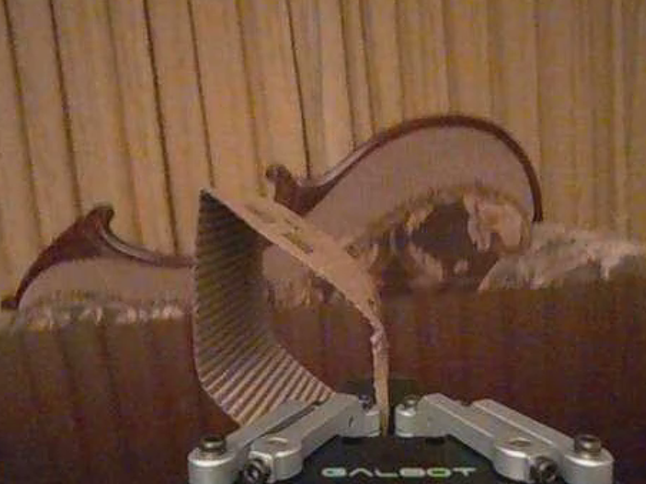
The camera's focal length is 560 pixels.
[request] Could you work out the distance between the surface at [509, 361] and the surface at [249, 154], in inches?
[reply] 78.3 inches.
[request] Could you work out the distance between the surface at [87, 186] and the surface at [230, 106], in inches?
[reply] 26.0 inches.
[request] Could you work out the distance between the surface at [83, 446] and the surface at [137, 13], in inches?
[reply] 86.7 inches.
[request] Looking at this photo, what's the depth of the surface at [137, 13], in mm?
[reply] 2195 millimetres.
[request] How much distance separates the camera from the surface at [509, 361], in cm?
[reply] 37.6 centimetres.
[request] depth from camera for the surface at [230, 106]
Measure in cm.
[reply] 224.3 centimetres.
